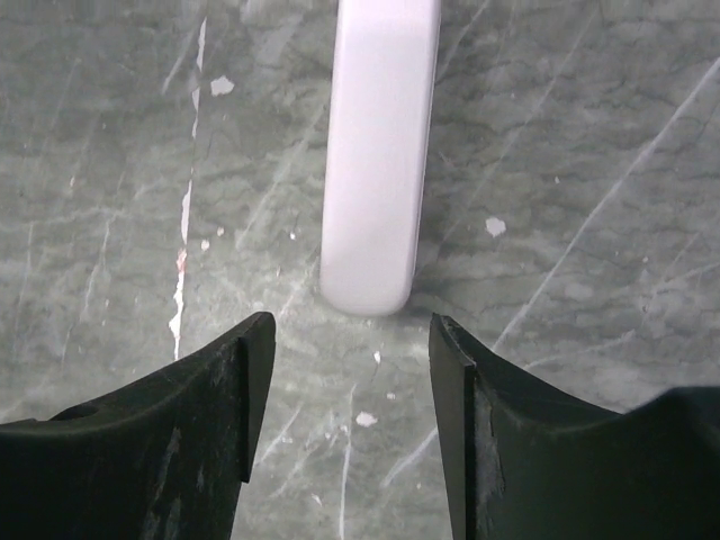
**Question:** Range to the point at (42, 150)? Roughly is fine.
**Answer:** 19 cm

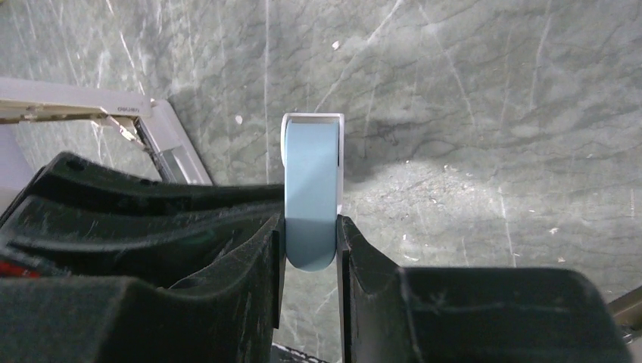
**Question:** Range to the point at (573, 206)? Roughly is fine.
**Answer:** 14 cm

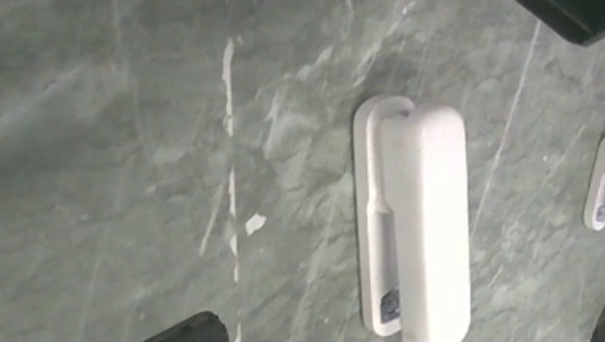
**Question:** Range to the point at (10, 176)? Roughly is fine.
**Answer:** 20 cm

